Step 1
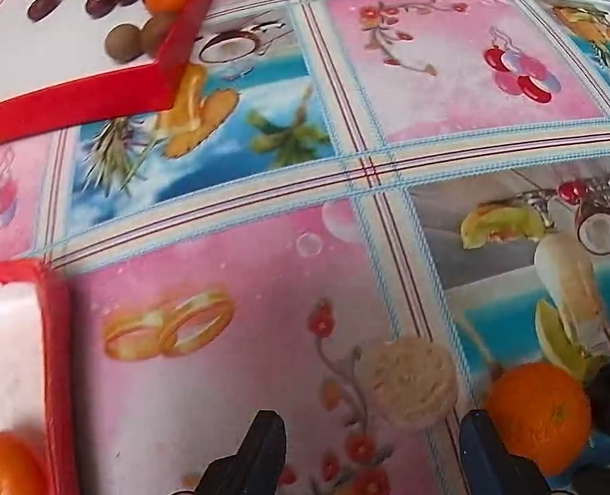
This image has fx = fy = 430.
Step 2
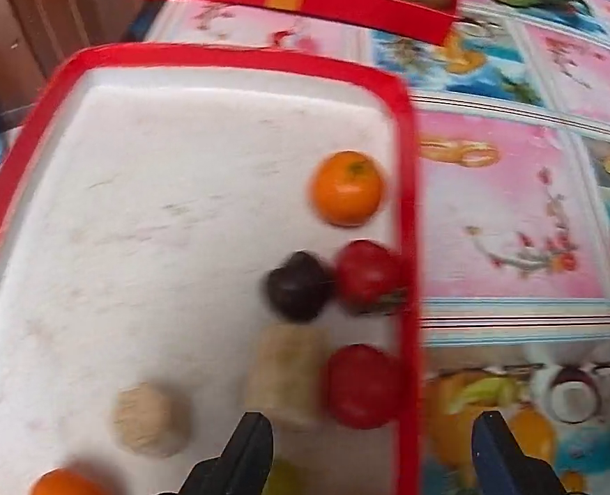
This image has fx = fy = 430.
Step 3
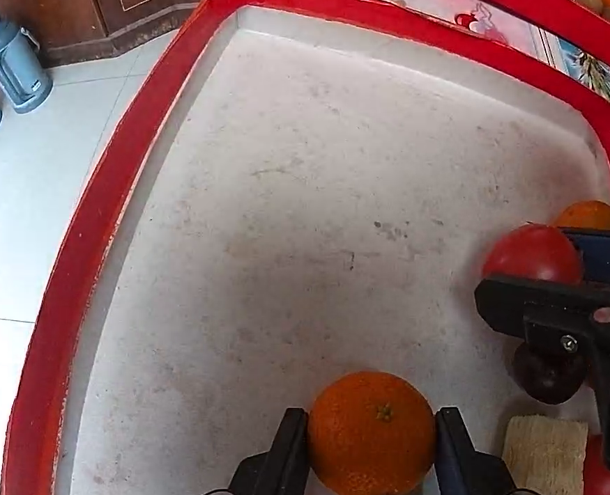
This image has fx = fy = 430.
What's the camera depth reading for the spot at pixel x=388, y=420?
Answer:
96 millimeters
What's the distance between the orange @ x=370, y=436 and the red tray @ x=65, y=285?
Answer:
93 millimeters
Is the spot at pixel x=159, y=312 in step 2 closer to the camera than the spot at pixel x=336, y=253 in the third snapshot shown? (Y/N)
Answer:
N
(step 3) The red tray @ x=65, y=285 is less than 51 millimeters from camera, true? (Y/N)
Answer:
N
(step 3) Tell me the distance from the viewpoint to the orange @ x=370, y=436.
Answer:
94 millimeters
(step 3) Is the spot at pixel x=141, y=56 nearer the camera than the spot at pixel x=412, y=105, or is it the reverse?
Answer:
The spot at pixel x=412, y=105
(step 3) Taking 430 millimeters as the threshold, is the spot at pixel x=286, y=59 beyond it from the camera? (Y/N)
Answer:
N
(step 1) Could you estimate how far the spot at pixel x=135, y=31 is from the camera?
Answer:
202 millimeters
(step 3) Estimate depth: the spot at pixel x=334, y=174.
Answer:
157 millimeters
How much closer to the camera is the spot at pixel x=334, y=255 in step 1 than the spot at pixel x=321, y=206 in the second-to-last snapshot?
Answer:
38 millimeters
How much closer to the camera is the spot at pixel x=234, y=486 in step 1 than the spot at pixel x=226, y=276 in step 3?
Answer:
59 millimeters
